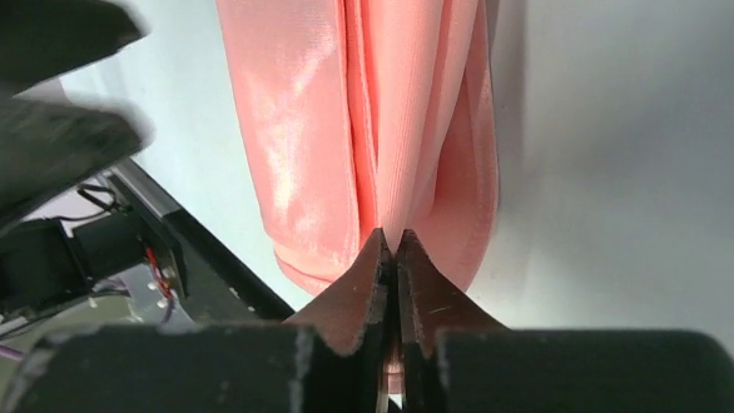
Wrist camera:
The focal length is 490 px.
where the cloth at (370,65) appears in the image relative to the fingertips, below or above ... above
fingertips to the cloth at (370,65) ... 58mm
